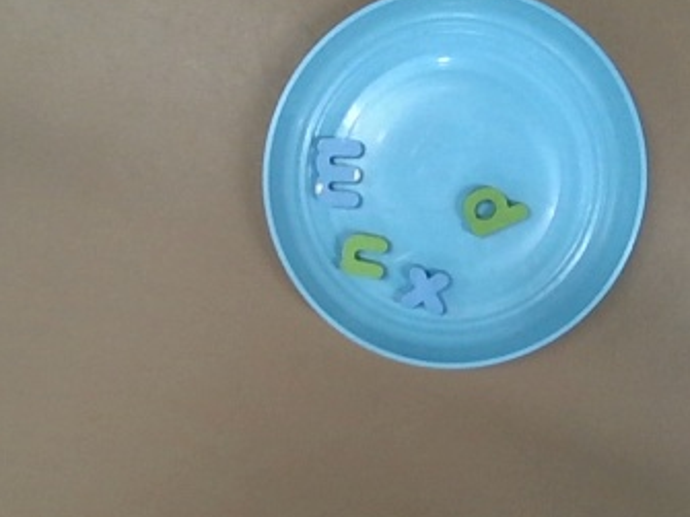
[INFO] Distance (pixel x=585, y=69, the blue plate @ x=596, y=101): 18 millimeters
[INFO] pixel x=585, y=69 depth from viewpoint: 409 millimeters
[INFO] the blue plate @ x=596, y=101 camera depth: 414 millimeters
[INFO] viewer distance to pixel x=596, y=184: 424 millimeters
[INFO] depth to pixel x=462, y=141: 433 millimeters
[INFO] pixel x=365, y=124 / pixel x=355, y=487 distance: 211 millimeters
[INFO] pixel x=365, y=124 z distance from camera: 434 millimeters
